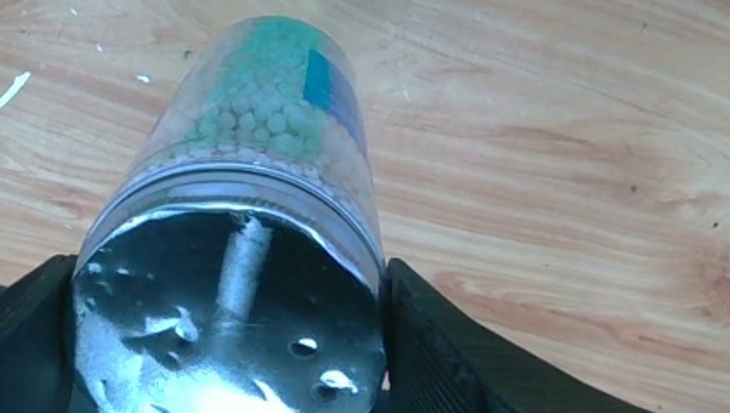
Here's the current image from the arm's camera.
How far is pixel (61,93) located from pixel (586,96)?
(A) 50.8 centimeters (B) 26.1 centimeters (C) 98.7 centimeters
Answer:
(B)
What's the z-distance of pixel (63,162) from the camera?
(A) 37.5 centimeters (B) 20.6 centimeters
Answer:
(A)
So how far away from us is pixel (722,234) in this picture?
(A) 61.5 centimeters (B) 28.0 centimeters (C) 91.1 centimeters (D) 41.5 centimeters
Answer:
(D)
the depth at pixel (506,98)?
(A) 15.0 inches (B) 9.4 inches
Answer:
(A)
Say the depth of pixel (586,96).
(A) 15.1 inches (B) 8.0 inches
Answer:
(A)
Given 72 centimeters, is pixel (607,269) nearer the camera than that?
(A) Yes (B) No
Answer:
(A)
